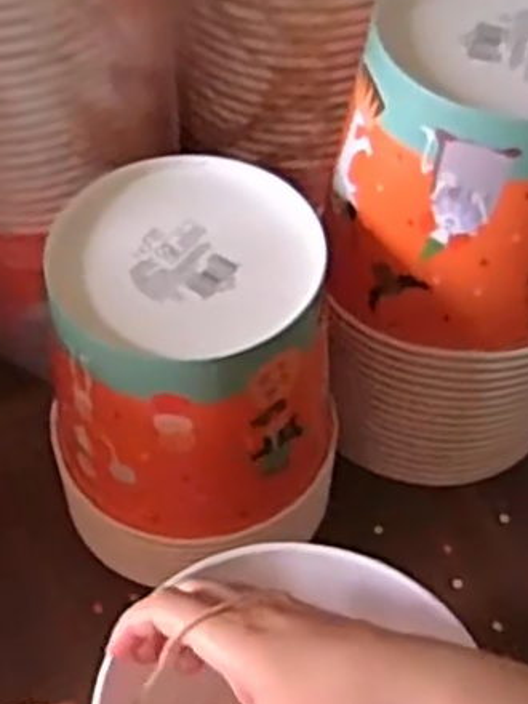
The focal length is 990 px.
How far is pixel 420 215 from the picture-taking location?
49.3 centimetres

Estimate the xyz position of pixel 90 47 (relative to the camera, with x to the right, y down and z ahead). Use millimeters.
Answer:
(-82, -138, 489)

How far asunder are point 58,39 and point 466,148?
0.191 meters

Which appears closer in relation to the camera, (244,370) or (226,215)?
(244,370)

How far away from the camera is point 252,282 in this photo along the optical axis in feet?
1.575

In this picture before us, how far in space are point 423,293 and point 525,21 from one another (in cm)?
12.7

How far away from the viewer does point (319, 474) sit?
1.868 ft

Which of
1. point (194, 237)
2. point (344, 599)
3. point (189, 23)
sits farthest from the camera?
point (189, 23)

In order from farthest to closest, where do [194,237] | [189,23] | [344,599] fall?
[189,23], [194,237], [344,599]

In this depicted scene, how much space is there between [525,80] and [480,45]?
0.096ft

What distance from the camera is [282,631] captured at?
357 mm

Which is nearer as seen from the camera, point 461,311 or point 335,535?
point 461,311

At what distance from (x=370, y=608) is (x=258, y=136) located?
29.0 cm

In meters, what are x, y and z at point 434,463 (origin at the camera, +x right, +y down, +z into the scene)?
(0.104, 0.069, 0.611)

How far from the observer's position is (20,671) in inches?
25.70

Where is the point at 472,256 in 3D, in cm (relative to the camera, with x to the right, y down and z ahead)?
(9.8, -4.2, 49.7)

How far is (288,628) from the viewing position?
35.9 centimetres

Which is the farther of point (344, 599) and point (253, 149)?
point (253, 149)

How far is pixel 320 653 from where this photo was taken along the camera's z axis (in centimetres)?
34.9

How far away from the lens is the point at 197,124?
1.965 ft

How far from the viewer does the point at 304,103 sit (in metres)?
0.579

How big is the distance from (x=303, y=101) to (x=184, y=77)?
0.067m

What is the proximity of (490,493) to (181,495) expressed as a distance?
222 millimetres
